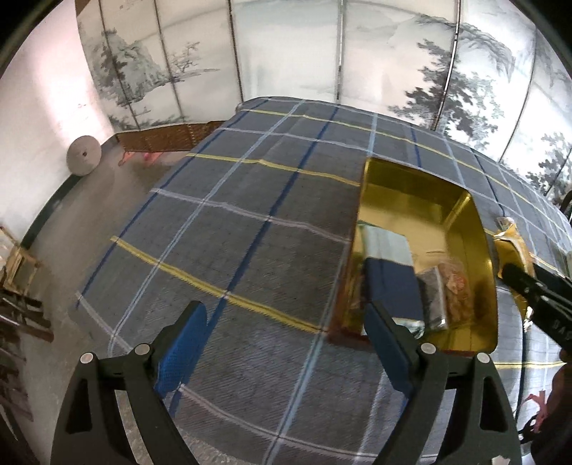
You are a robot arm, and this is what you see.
Query: Is pixel (x=178, y=303) further back in the scene than pixel (x=139, y=177)? (Y/N)
Result: N
Query: Find the distance between pixel (x=437, y=338) and pixel (x=124, y=135). Spell it out.
Result: two hundred thirty centimetres
Query: Does pixel (x=215, y=357) lie beyond 9 centimetres of the camera? (Y/N)
Result: Y
